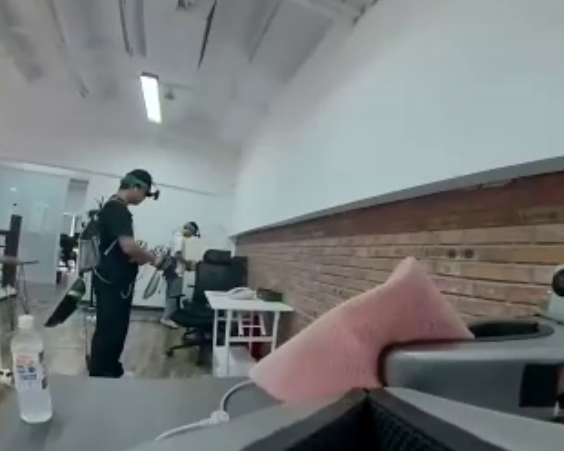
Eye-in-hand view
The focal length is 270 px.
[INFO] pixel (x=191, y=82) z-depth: 3.5 m
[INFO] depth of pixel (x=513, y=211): 0.6 m
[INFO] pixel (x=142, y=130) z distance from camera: 4.8 m
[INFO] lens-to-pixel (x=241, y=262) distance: 3.8 m
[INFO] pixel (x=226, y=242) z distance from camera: 5.1 m
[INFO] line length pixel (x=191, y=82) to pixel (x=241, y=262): 2.5 m
